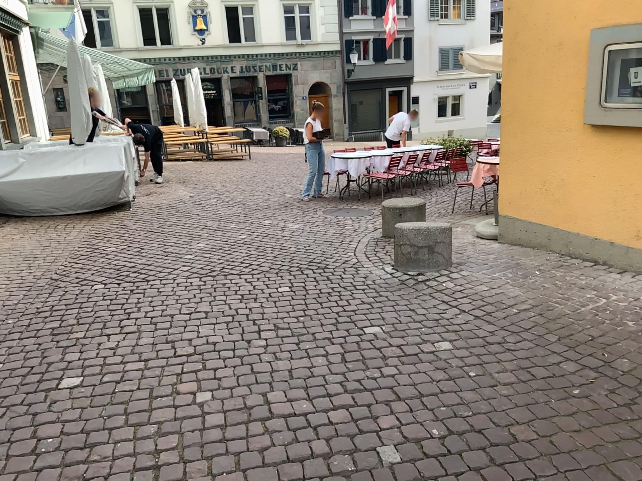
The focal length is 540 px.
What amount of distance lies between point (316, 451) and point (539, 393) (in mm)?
1145

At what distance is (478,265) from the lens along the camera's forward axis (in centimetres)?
453

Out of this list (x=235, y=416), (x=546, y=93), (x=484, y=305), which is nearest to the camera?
(x=235, y=416)

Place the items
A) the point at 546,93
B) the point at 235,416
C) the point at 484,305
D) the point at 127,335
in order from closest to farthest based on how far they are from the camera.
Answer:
1. the point at 235,416
2. the point at 127,335
3. the point at 484,305
4. the point at 546,93

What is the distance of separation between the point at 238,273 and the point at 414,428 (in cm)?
260

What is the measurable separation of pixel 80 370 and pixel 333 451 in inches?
62.0

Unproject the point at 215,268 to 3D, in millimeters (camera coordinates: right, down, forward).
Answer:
(-888, 243, 4766)

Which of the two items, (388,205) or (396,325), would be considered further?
(388,205)

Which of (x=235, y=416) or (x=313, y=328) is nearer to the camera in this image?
(x=235, y=416)

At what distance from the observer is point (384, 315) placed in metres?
3.60

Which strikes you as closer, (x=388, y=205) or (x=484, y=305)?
(x=484, y=305)

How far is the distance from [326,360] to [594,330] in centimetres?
164

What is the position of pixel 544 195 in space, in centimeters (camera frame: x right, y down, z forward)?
(201, -40, 470)

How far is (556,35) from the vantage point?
4305 millimetres

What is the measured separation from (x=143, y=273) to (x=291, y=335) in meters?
1.94

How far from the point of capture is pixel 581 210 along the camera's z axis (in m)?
4.37

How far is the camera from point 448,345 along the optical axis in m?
3.11

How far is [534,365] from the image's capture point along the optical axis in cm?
284

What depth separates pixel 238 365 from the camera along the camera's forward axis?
9.70 feet

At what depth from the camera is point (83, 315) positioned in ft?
12.3

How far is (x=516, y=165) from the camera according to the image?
16.3ft

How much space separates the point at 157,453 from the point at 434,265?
9.47 feet

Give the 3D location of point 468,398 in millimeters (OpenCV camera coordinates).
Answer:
(729, 750, 2547)
